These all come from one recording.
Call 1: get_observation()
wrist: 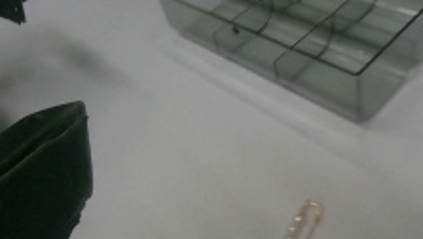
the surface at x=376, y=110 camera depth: 24.2 cm.
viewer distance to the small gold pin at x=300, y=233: 20.5 cm.
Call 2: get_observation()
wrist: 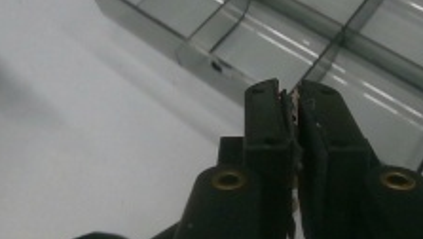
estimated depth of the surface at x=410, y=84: 20.3 cm.
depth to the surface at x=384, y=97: 20.4 cm.
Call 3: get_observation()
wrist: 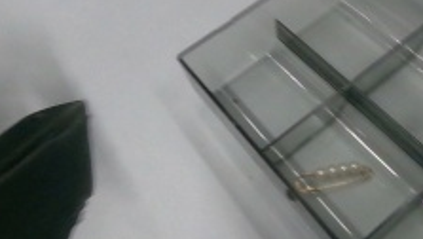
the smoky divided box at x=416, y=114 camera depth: 20.8 cm.
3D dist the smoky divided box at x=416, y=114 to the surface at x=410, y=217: 5.4 cm.
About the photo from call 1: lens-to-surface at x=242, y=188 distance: 23.2 cm.
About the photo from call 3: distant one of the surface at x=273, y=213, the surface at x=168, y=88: The surface at x=168, y=88.
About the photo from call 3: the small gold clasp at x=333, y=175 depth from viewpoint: 20.7 cm.
